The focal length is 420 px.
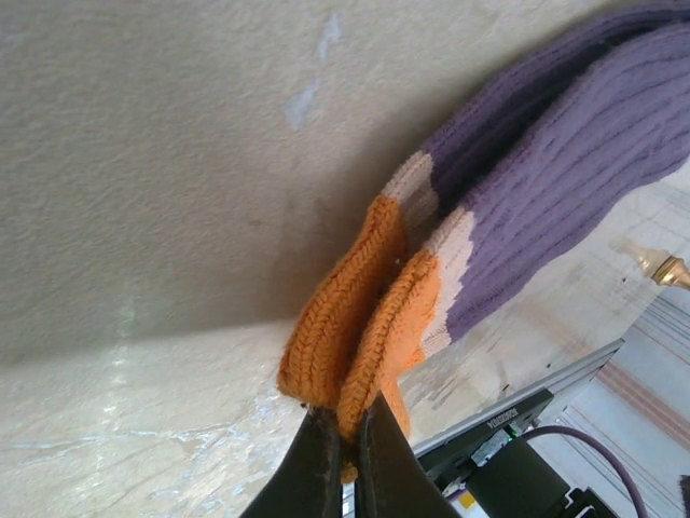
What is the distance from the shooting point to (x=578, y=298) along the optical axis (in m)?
0.266

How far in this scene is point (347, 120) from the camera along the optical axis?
0.081m

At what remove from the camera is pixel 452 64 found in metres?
0.087

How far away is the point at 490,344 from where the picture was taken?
0.708 ft

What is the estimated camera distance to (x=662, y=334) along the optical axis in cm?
50.4

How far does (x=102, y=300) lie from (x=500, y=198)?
0.083 metres

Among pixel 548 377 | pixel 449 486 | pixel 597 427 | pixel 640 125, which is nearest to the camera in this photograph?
pixel 640 125

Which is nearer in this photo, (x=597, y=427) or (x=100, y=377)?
(x=100, y=377)

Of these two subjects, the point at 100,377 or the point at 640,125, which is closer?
the point at 100,377

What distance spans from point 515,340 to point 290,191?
20.0 cm

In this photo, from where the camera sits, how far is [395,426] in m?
0.067

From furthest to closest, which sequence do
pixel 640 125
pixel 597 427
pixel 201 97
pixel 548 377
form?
pixel 597 427
pixel 548 377
pixel 640 125
pixel 201 97

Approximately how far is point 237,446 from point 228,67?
112 mm

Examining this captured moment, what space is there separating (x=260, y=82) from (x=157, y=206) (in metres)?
0.026

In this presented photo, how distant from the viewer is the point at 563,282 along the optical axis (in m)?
0.224

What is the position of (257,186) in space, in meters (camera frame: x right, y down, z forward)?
(-0.015, -0.013, 0.078)

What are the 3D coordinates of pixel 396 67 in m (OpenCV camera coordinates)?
(0.011, -0.036, 0.080)

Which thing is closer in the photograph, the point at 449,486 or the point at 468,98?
the point at 468,98

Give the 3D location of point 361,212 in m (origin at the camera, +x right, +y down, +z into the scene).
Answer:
(0.005, -0.010, 0.099)

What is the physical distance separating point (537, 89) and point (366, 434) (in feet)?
0.273

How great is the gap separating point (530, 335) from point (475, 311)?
131mm

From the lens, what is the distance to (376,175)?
0.309 ft

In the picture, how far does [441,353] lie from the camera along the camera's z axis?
18.3 cm
